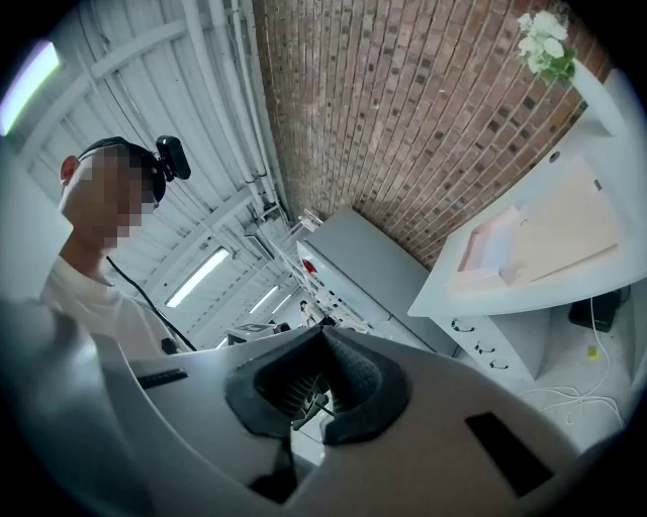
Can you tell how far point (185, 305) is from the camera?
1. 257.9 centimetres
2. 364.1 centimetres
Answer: 1
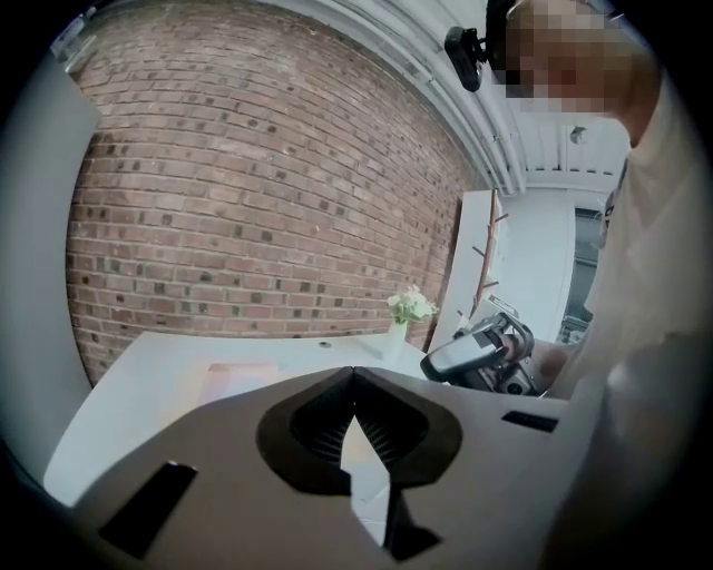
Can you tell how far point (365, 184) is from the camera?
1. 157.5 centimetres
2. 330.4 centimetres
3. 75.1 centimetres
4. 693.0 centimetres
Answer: 3
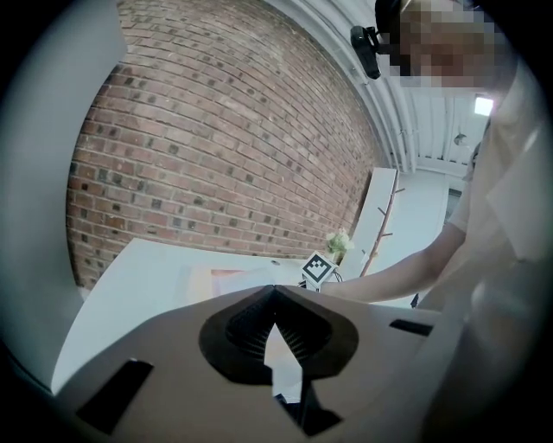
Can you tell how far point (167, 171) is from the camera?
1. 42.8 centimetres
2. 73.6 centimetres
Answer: 1
